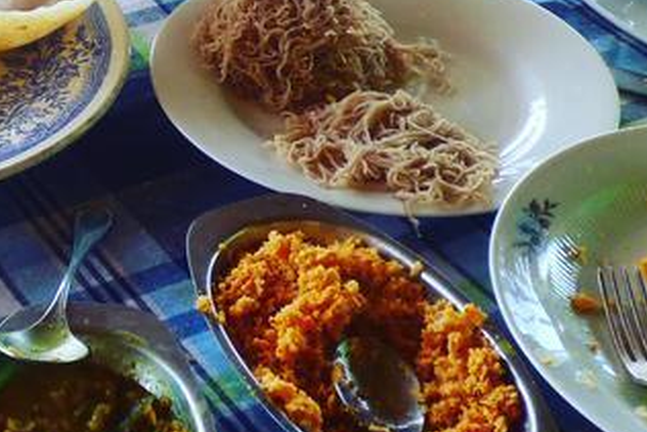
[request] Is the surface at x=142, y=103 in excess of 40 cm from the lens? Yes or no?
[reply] Yes.
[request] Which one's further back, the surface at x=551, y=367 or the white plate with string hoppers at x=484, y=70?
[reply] The white plate with string hoppers at x=484, y=70.
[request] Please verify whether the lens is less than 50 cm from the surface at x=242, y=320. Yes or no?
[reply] No.
